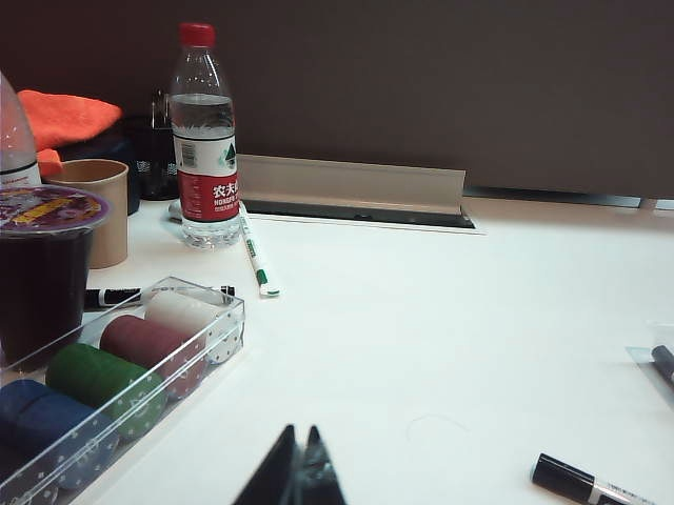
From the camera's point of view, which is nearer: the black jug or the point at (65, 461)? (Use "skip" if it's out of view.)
skip
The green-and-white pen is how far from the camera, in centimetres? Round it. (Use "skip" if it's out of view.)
About 51 centimetres
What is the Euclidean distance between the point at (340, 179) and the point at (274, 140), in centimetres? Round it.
About 12 centimetres
